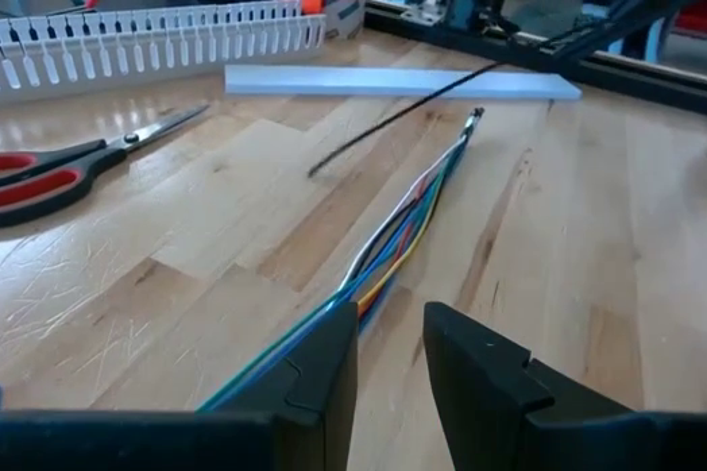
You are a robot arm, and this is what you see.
Q1. how much to nudge the hand left or right for the white strip @ 251,80
A rough figure will do.
A1. left 11 cm

Q2. Work out how far the white strip @ 251,80 is from the camera's viewpoint. A rough figure will do.
A2. roughly 43 cm

